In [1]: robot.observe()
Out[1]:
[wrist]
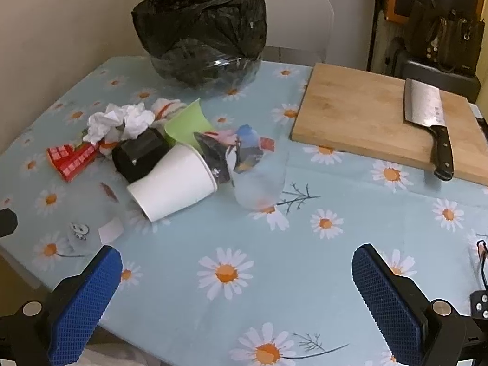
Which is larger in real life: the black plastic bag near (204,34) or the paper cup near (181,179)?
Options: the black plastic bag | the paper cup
the black plastic bag
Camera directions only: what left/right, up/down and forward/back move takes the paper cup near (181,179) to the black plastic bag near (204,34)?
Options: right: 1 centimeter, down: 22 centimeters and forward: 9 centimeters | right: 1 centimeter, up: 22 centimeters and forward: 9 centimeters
right: 1 centimeter, up: 22 centimeters and forward: 9 centimeters
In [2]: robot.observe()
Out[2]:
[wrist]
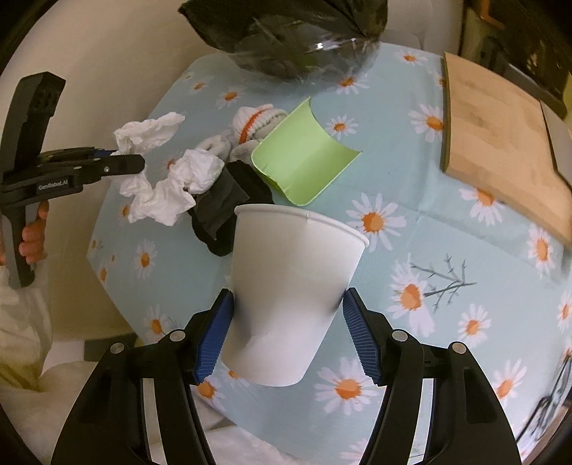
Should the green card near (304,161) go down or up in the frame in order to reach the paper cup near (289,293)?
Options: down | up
down
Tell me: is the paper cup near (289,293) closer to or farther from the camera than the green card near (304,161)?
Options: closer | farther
closer
